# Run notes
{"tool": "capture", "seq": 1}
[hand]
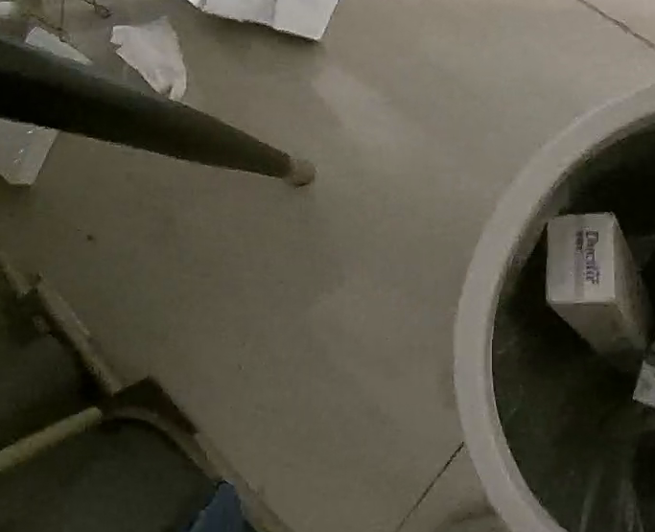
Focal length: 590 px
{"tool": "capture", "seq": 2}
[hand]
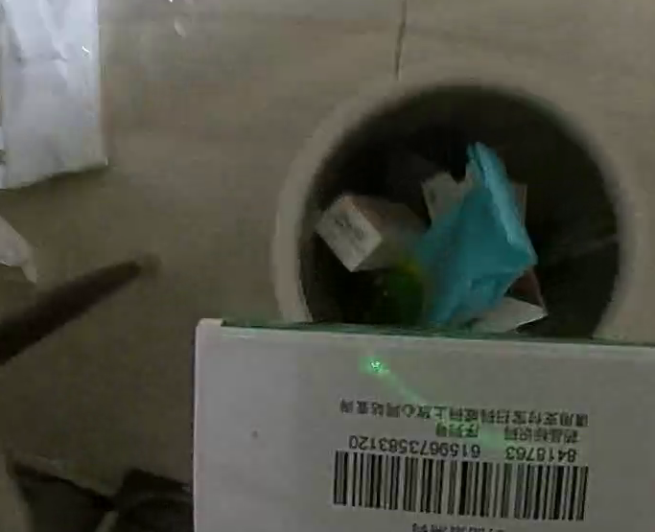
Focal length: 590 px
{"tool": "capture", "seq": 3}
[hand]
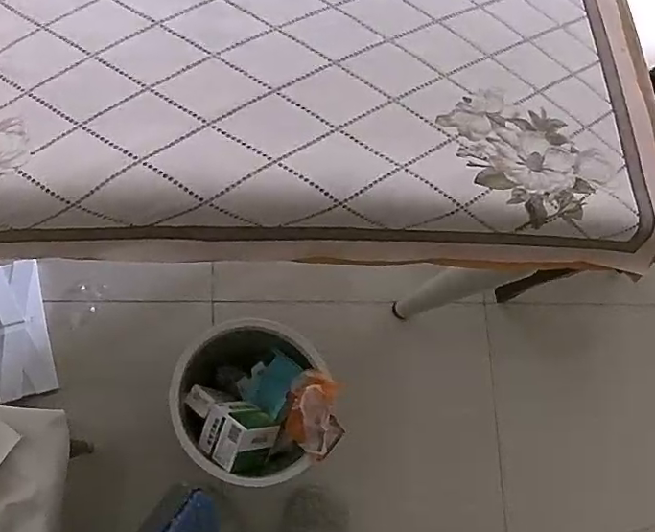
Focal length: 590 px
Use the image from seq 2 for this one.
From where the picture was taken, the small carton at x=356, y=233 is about 408 mm away.
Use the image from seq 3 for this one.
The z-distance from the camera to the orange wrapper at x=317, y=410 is 828 mm.
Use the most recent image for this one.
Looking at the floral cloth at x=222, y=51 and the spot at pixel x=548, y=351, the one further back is the spot at pixel x=548, y=351.
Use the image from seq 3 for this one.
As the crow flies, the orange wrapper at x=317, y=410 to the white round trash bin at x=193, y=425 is 201 mm.
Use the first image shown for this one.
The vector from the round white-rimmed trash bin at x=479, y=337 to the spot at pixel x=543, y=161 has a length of 77 mm.
